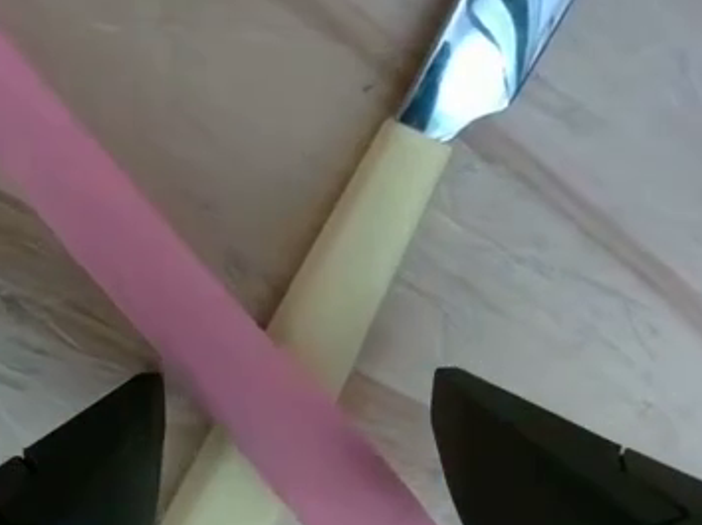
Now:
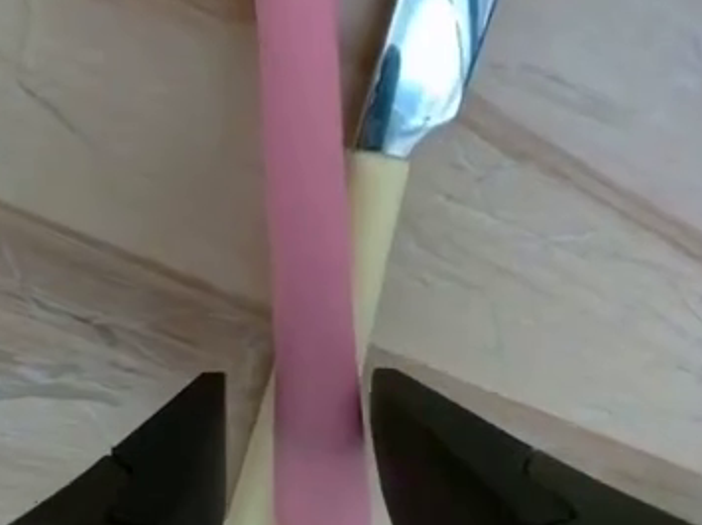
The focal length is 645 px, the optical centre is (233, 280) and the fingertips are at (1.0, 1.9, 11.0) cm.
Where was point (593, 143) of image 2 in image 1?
[567, 153]
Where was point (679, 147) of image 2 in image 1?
[652, 169]
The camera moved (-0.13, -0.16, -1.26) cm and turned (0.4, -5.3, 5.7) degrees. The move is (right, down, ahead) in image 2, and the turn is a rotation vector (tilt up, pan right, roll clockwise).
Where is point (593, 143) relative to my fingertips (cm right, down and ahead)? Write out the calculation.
Match in image 1: (567, 153)
Lens distortion: small
Without the rotation = (567, 153) rotated by (-0.4, 5.3, -5.7) degrees = (631, 114)
Shift in x = 631 - 593 = 38 px
Pixels from centre = 631 - 233 = 398 px
Depth = (focal length · move right - pixels from centre · move ahead) / shift = (645 · (-0.13) - 398 · (-1.26)) / 38 = (-83.85 - (-501.48)) / 38 = 417.63 / 38 = 11.0 cm
Right of the camera = (x - centre x) · depth / focal length = (593 - 233) · 11.0 / 645 = 6.1 cm
Down from the camera = (y - centre y) · depth / focal length = (143 - 280) · 11.0 / 645 = -2.3 cm
From the fingertips = (right, down, depth) - fingertips = (6.1, -2.3, 11.0) - (1.0, 1.9, 11.0) = (5.1, -4.2, 0.0) cm
Between the fingers? no
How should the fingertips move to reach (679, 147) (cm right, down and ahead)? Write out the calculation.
Match in image 1: (652, 169)
Lens distortion: small
Without the rotation = (652, 169) rotated by (-0.4, 5.3, -5.7) degrees = (728, 119)
Shift in x = 728 - 679 = 49 px
Pixels from centre = 728 - 233 = 495 px
Depth = (focal length · move right - pixels from centre · move ahead) / shift = (645 · (-0.13) - 495 · (-1.26)) / 49 = (-83.85 - (-623.7)) / 49 = 539.85 / 49 = 11.0 cm
Right of the camera = (x - centre x) · depth / focal length = (679 - 233) · 11.0 / 645 = 7.6 cm
Down from the camera = (y - centre y) · depth / focal length = (147 - 280) · 11.0 / 645 = -2.3 cm
From the fingertips = (right, down, depth) - fingertips = (7.6, -2.3, 11.0) - (1.0, 1.9, 11.0) = (6.6, -4.2, 0.0) cm
Between the fingers? no
